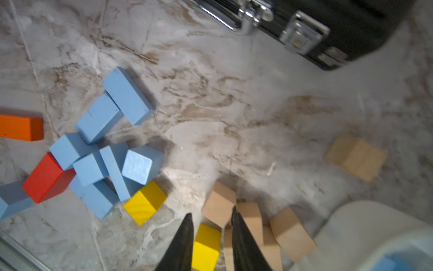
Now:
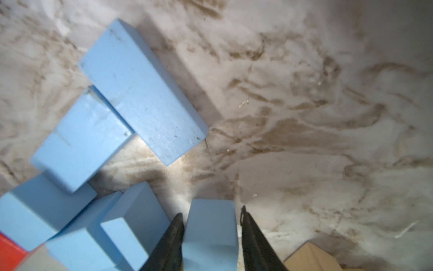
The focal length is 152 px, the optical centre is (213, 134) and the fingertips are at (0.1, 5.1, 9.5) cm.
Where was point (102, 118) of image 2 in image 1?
[107, 104]
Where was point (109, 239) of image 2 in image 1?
[103, 161]
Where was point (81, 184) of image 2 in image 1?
[93, 138]
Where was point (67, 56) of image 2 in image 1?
[98, 82]
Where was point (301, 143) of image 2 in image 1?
[199, 116]
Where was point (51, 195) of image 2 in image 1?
[80, 142]
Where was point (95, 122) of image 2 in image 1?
[104, 105]
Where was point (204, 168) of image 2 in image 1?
[154, 132]
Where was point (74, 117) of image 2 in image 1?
[96, 104]
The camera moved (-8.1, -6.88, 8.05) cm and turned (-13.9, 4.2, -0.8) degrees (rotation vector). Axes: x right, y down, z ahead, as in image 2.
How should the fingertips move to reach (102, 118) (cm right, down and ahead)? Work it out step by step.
Same point in image 1: (107, 104)
Lens distortion: small
Corrected for the turn = (107, 104) rotated by (13.9, -4.2, 0.8) degrees = (80, 58)
Parallax in y = 58 − 118 = -60 px
Pixels from centre = 58 − 134 = -76 px
Depth = (focal length × move down − pixels from centre × move ahead) / parallax = (152 × (-6.88) − (-76) × 8.05) / (-60) = (-1045.76 − (-611.8)) / (-60) = -433.96 / (-60) = 7.2 cm
Right of the camera = (x − centre x) × depth / focal length = (102 − 213) × 7.2 / 152 = -5.3 cm
Down from the camera = (y − centre y) × depth / focal length = (118 − 134) × 7.2 / 152 = -0.8 cm
From the fingertips = (right, down, depth) − fingertips = (-5.3, -0.8, 7.2) − (0.1, 5.1, 9.5) = (-5.4, -5.9, -2.3) cm
Between the fingers? no
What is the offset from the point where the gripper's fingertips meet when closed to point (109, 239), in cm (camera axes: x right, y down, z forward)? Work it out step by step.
Same point in image 1: (103, 161)
Lens distortion: small
Corrected for the turn = (103, 161) rotated by (13.9, -4.2, 0.8) degrees = (86, 123)
Parallax in y = 123 − 239 = -116 px
Pixels from centre = 123 − 134 = -11 px
Depth = (focal length × move down − pixels from centre × move ahead) / parallax = (152 × (-6.88) − (-11) × 8.05) / (-116) = (-1045.76 − (-88.55)) / (-116) = -957.21 / (-116) = 8.3 cm
Right of the camera ≈ -5.7 cm
Down from the camera ≈ 5.3 cm
From the fingertips = (right, down, depth) − fingertips = (-5.7, 5.3, 8.3) − (0.1, 5.1, 9.5) = (-5.8, 0.2, -1.2) cm
Between the fingers? no
